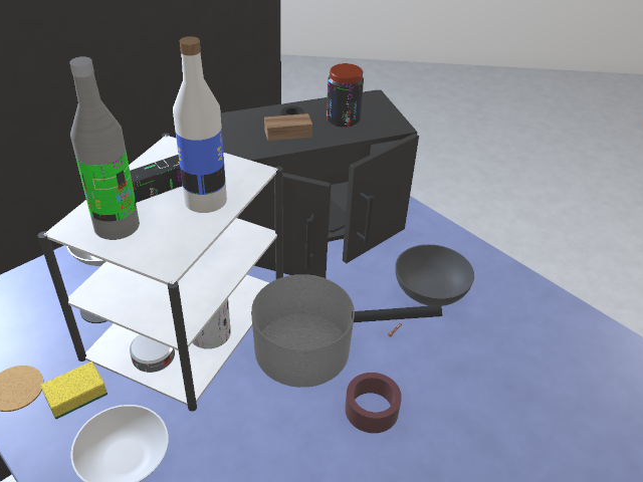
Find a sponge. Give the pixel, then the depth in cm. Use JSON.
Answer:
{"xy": [73, 390], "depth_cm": 120.7}

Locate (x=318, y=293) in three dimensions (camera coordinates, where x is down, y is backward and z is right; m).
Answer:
(0.110, -1.370, -0.005)

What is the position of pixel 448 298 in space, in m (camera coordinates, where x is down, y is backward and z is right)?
(0.121, -1.384, 0.267)

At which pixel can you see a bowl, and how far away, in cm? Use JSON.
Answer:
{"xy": [120, 445], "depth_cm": 116.0}

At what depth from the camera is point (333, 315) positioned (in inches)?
54.52

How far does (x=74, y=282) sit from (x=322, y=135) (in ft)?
2.118

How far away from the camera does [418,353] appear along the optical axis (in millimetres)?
1348

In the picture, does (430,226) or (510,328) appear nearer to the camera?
(510,328)

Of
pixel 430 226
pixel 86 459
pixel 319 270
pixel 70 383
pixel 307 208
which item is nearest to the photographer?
pixel 86 459

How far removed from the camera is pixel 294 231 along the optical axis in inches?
55.68

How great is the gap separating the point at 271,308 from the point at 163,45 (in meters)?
0.739

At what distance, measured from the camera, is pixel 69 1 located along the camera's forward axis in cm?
140.7

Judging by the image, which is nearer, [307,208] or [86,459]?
[86,459]

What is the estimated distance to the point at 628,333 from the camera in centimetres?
141.1

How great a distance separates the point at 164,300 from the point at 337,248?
0.508 metres

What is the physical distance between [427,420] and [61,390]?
681mm

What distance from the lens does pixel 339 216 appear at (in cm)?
164.4

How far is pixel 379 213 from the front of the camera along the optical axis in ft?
4.996

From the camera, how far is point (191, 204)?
1145 mm
